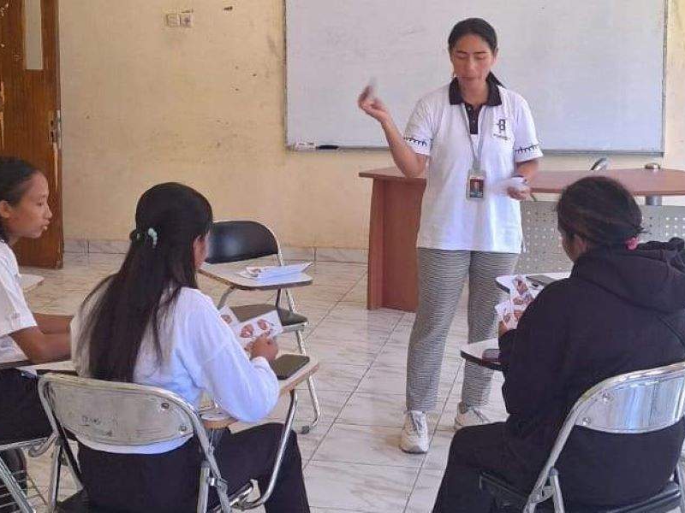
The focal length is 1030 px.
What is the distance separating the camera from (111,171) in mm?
7631

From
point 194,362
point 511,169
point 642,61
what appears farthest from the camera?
point 642,61

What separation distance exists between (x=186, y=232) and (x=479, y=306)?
1654mm

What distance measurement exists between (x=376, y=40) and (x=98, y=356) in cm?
523

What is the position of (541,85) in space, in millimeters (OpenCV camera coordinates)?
(1325, -1137, 6832)

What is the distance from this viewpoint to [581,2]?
669 cm

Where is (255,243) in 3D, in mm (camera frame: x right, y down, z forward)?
(-351, -54, 4135)

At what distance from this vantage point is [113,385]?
205 centimetres

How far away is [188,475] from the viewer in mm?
2217

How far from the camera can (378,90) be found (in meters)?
7.13

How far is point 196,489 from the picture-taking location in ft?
7.29

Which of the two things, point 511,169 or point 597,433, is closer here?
point 597,433

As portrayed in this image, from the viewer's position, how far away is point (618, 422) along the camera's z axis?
2.16m

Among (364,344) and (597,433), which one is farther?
(364,344)

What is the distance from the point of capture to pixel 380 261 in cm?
585

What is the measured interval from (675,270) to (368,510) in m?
1.34

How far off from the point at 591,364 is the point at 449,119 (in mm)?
1470

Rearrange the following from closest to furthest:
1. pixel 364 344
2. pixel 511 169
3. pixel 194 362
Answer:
pixel 194 362, pixel 511 169, pixel 364 344

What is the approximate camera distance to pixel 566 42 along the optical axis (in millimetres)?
6759

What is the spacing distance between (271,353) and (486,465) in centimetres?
56

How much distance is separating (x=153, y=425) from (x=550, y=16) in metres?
5.33

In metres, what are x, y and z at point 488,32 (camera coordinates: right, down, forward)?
(0.48, -0.73, 3.35)

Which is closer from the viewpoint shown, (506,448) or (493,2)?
(506,448)
